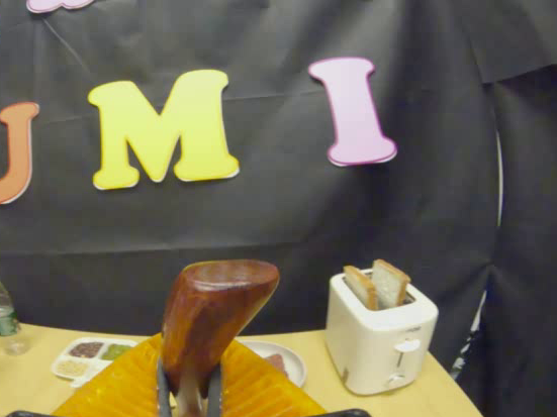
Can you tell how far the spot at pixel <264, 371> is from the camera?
4 in.

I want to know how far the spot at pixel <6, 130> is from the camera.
24 in.

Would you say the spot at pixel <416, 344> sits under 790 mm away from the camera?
Yes.

